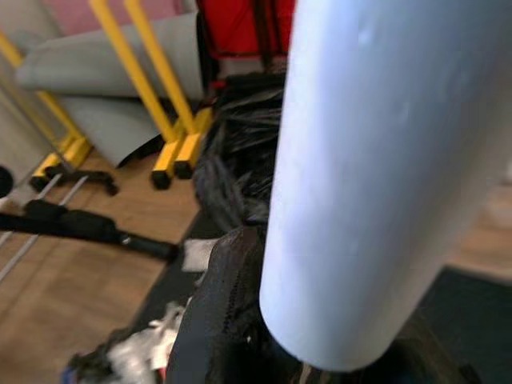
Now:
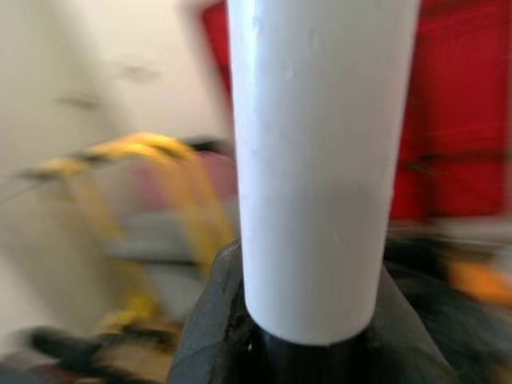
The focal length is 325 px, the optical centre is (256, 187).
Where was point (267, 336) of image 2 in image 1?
moved
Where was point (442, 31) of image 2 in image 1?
out of view
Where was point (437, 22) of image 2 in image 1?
out of view
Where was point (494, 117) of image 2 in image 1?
out of view
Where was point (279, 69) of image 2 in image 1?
moved
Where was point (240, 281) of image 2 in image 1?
on the gripper
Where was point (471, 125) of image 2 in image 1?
out of view
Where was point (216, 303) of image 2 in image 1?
on the gripper
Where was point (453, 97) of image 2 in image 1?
out of view
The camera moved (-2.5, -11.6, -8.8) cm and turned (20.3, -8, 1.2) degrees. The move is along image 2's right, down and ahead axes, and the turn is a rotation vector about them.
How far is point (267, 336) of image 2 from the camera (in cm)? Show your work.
Same point in image 1: it moved, so can't triangulate
Depth ≈ 6.2 cm
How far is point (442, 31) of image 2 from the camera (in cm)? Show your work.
Same point in image 1: out of view, so can't triangulate
Depth ≈ 81.3 cm
